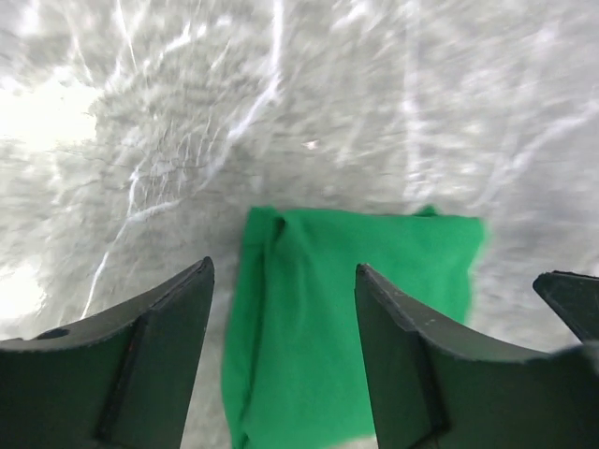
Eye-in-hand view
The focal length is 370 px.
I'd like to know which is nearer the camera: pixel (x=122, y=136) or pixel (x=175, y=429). Out of pixel (x=122, y=136) and pixel (x=175, y=429), closest to the camera is pixel (x=175, y=429).
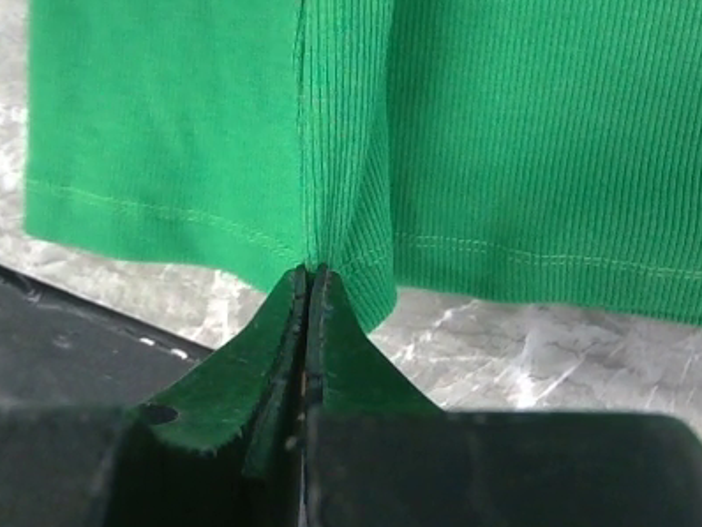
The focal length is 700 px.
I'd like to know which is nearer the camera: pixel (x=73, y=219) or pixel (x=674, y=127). Out of pixel (x=73, y=219) and pixel (x=674, y=127), closest to the camera is pixel (x=674, y=127).
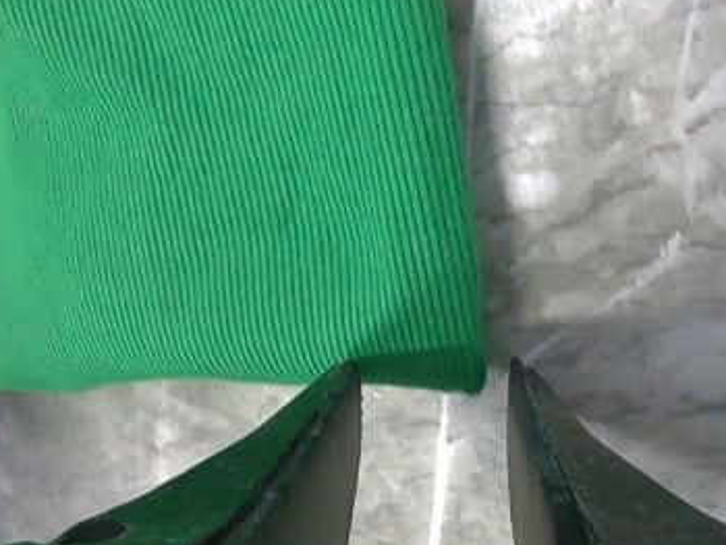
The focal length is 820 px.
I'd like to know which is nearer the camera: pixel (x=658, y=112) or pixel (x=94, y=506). Out of pixel (x=658, y=112) and pixel (x=94, y=506), closest to the camera is pixel (x=658, y=112).
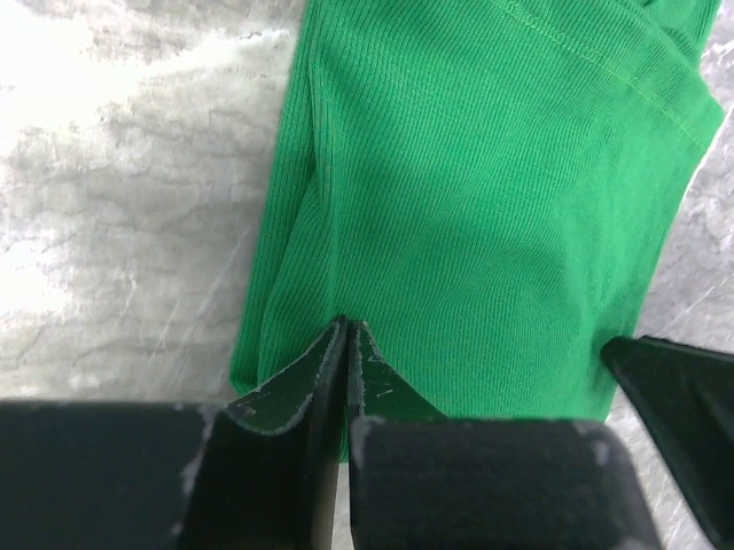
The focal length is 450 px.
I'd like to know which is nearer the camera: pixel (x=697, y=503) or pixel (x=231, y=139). Out of pixel (x=697, y=503) and pixel (x=231, y=139), closest to the camera is pixel (x=231, y=139).
